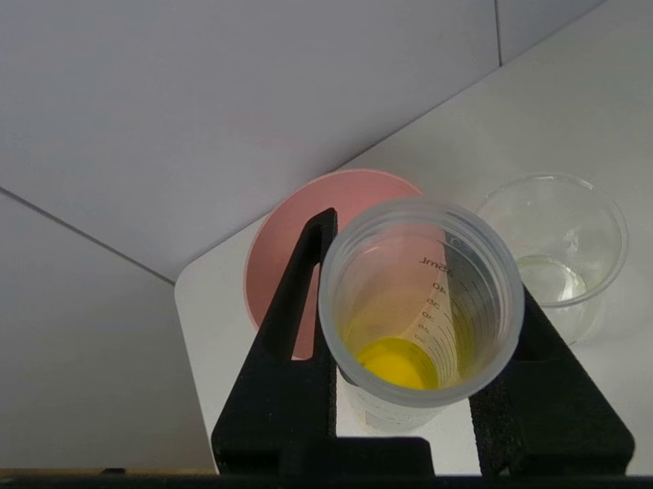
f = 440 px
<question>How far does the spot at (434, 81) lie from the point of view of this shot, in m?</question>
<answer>It's about 0.399m away.</answer>
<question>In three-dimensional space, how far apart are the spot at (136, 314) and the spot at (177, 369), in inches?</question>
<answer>Best guess: 6.1in.</answer>
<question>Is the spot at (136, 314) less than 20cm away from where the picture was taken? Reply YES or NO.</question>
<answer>NO</answer>
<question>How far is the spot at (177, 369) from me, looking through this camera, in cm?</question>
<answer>60.4cm or so.</answer>
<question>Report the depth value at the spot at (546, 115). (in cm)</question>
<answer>Estimated at 37.8cm.</answer>
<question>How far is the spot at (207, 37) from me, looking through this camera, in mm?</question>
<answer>It's roughly 292mm from the lens.</answer>
